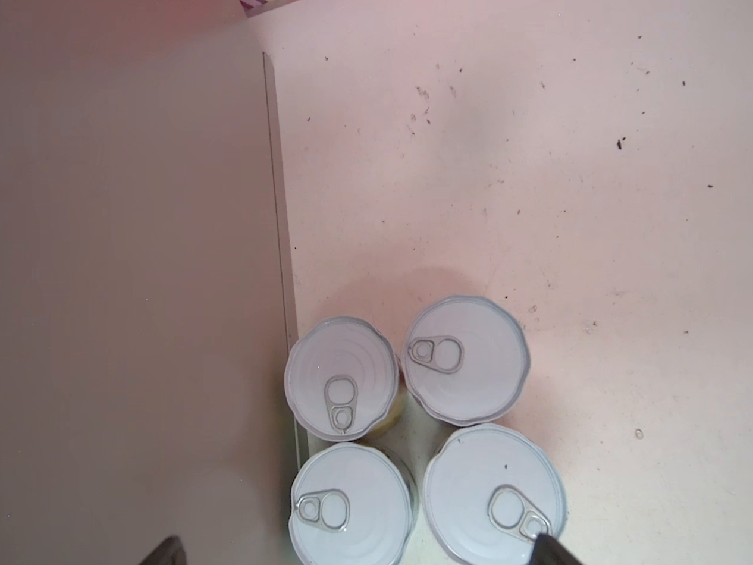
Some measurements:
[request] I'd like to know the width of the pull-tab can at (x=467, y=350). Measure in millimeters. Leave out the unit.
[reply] 73
